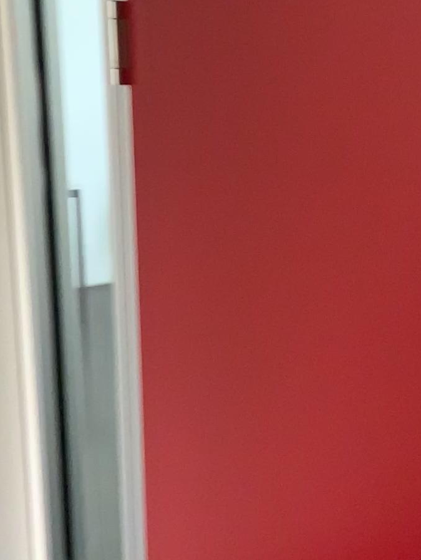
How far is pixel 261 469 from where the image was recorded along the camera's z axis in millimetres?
1306

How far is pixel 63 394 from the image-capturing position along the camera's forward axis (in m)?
2.12

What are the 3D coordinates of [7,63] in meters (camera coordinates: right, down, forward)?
(-0.40, -0.43, 1.96)

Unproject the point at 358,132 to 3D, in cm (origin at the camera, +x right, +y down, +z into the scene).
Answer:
(15, -15, 99)

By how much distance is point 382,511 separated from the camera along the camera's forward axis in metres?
1.06

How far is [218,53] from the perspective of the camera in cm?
122

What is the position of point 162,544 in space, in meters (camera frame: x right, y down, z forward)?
(-0.08, 0.43, 1.64)

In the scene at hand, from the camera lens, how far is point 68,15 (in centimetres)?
188

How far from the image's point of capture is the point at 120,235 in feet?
6.11

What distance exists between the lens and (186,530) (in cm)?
156

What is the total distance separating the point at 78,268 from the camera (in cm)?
205

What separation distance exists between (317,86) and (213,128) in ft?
0.77

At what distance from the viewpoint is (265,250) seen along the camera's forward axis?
1.19 metres
